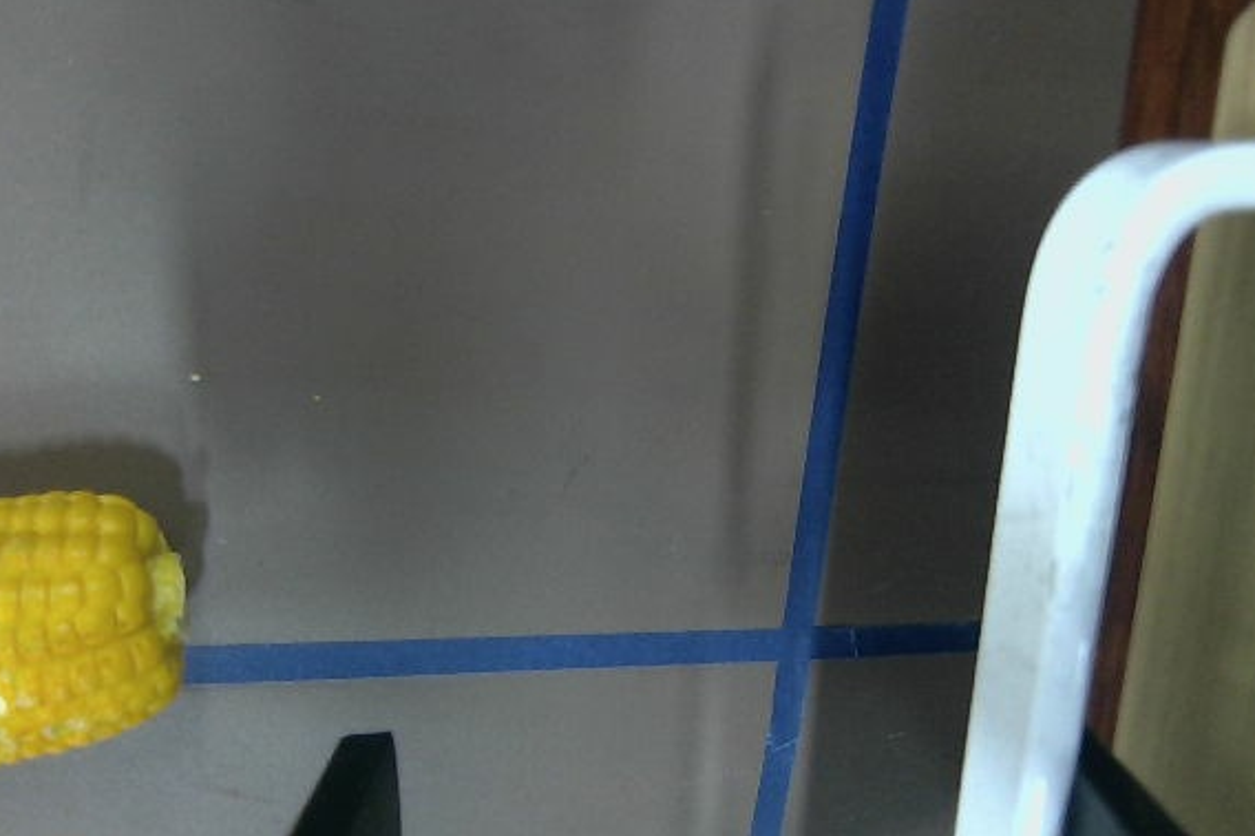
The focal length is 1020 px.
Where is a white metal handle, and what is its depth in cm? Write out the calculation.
Location: (1059, 514)
Opposite edges: (959, 799), (1213, 145)
Size in the image = sqrt((1213 - 959)^2 + (799 - 145)^2) = 702 px
Real size: about 8.9 cm
Depth = focal length * real size / size in the image = 1020 * 8.9 / 702 = 12.9 cm
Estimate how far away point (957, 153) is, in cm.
27.7
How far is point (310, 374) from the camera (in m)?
0.242
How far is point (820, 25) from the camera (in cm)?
25.8
